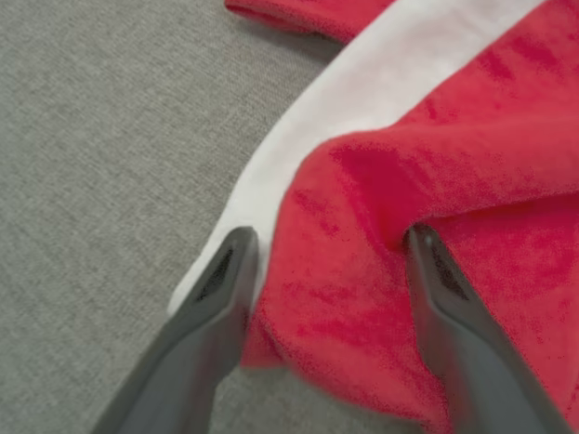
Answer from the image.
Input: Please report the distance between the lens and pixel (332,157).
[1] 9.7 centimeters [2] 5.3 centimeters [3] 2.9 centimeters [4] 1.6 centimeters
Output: [1] 9.7 centimeters
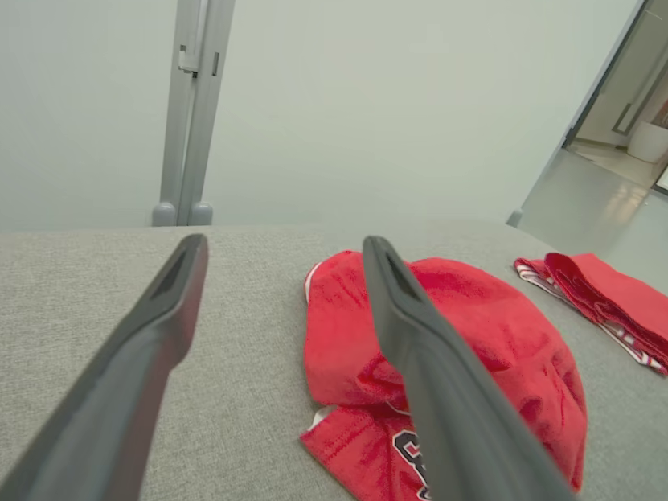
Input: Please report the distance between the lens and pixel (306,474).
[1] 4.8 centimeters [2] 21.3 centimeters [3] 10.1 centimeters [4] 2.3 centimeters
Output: [2] 21.3 centimeters
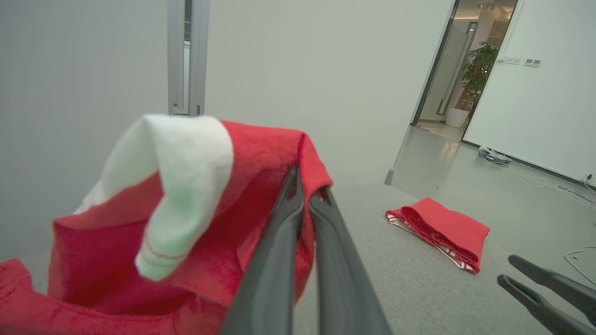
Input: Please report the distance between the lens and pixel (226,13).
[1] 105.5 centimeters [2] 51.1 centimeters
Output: [2] 51.1 centimeters
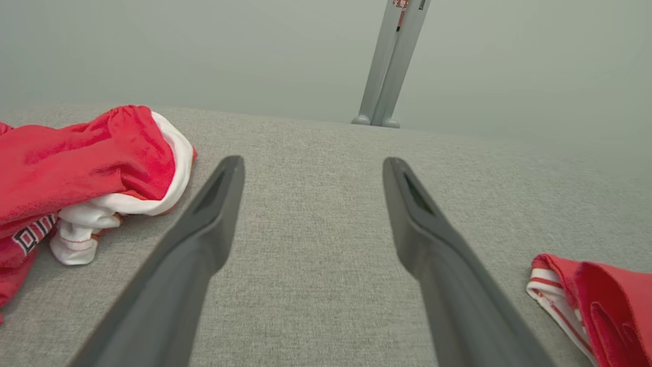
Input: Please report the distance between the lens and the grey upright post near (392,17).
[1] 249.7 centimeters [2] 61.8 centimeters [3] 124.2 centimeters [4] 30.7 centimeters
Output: [2] 61.8 centimeters
